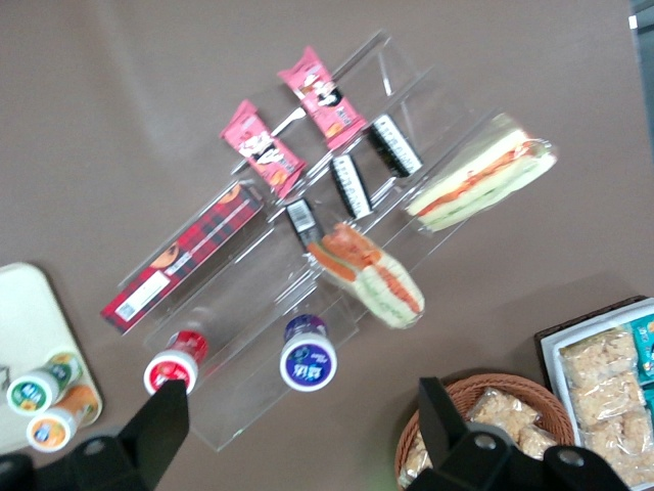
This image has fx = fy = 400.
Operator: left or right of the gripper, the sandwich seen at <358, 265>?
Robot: The answer is right.
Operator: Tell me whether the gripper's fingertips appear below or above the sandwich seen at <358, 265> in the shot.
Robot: The gripper's fingertips appear below the sandwich seen at <358, 265> in the shot.
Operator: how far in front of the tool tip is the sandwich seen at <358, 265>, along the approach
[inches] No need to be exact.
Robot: I'd say 8 inches.
